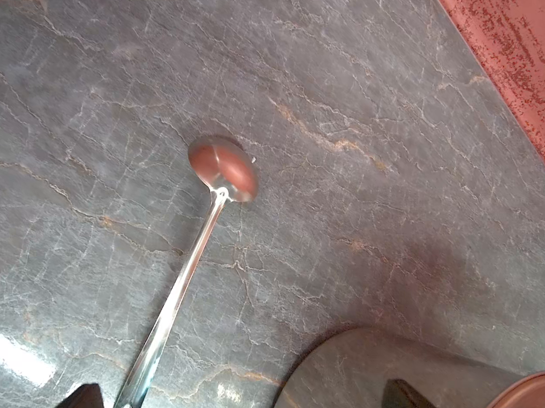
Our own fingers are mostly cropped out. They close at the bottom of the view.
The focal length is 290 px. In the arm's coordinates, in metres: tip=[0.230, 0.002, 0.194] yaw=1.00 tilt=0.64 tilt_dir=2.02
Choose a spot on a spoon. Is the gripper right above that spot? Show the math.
Spoon: pixel (179, 277)
Going straight down, the gripper lands at: (169, 302)
Offset right in the image: about 0.008 m
Offset up in the image: about 0.021 m
Image right, in the arm's axes = (cos(yaw), sin(yaw)) = (cos(1.00), sin(1.00)) = (0.540, 0.841)
Image up, in the arm's axes = (-sin(yaw), cos(yaw)) = (-0.841, 0.540)
Move = offset right * image right + offset up * image up = 0.008 * (0.540, 0.841) + 0.021 * (-0.841, 0.540) = (-0.013, 0.018) m
Target = tip + move = (0.230, 0.002) + (-0.013, 0.018) = (0.217, 0.020) m
Distance to move = sqrt((-0.013)^2 + 0.018^2) = 0.022 m
Lined up (within 0.02 m)? 0.022 >= 0.02, so no
